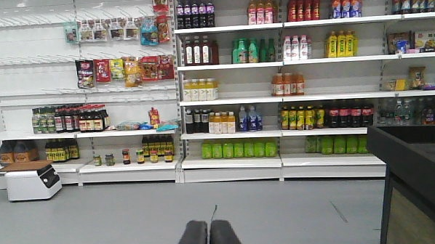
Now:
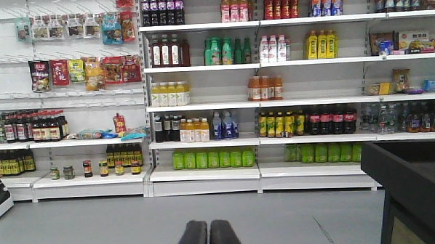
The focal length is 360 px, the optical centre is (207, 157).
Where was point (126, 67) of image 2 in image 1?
[161, 66]
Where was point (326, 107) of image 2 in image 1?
[344, 102]
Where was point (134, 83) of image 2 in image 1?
[168, 80]
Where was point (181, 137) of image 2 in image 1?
[210, 129]
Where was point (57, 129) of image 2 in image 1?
[100, 121]
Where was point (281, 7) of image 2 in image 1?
[304, 10]
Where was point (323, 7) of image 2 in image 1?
[342, 10]
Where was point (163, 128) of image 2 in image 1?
[193, 121]
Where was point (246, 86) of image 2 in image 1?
[270, 83]
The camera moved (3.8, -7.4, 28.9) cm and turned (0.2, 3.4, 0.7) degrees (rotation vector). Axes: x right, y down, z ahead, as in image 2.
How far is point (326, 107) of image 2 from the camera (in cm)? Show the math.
In image 1: (344, 102)
Lens distortion: small
With the camera's turn undone = (344, 102) rotated by (-0.2, -3.4, -0.7) degrees = (319, 103)
Disparity in x = 319 − 326 = -7 px, too small to triangulate
Depth ≈ 294.1 cm
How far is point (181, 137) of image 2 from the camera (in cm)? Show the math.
In image 1: (210, 129)
Lens distortion: small
With the camera's turn undone = (210, 129) rotated by (-0.2, -3.4, -0.7) degrees = (188, 130)
Disparity in x = 188 − 181 = 7 px, too small to triangulate
Depth ≈ 286.6 cm
